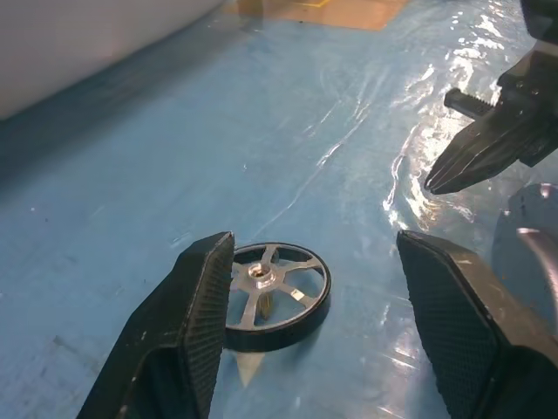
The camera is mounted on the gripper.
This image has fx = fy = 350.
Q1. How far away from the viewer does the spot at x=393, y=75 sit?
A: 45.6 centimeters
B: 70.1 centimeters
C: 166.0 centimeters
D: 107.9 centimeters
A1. A

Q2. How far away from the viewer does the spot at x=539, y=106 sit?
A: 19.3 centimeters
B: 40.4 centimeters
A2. A

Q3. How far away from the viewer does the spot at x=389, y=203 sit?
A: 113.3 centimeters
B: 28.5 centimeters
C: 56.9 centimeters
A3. B

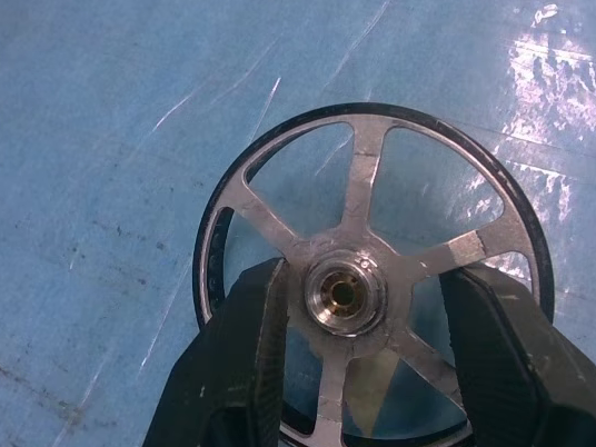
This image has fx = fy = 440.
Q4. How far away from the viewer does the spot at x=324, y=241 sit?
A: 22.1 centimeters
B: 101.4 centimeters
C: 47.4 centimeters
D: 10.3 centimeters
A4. D

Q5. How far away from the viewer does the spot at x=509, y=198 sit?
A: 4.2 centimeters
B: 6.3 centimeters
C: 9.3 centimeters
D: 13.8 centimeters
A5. C

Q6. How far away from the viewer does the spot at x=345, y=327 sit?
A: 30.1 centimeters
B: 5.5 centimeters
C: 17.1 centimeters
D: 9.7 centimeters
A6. D

